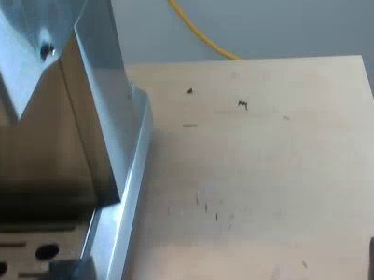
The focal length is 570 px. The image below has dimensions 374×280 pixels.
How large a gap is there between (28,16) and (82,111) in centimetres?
12.6

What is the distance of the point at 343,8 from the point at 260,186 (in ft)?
2.91

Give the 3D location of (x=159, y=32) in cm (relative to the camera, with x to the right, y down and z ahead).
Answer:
(-6.7, -26.7, 144.1)

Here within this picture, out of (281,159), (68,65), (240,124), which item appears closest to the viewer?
(68,65)

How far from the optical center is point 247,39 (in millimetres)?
1428

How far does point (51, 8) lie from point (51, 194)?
195 millimetres

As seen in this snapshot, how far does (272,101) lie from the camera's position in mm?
701

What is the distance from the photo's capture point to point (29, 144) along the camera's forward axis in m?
0.47

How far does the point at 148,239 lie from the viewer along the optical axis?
1.792ft

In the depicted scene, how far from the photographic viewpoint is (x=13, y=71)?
322 millimetres

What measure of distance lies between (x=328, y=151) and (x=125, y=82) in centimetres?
23.4

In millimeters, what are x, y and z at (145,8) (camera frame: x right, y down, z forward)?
(-98, -317, 1402)

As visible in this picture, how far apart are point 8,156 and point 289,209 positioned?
265 mm

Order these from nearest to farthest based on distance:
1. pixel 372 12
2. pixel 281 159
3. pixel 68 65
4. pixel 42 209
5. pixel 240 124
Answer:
pixel 68 65
pixel 42 209
pixel 281 159
pixel 240 124
pixel 372 12

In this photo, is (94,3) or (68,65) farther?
(94,3)

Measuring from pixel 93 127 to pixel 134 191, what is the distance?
10.3 cm

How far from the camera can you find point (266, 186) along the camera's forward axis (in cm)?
58.7

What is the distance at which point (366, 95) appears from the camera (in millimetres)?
692

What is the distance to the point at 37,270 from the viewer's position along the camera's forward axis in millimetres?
458

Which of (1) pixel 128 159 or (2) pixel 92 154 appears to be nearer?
(2) pixel 92 154

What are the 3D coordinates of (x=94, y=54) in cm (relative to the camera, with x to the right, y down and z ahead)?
(-7.2, -6.7, 45.6)

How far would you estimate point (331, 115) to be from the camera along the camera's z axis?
668 mm

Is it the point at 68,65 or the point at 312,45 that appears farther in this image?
the point at 312,45
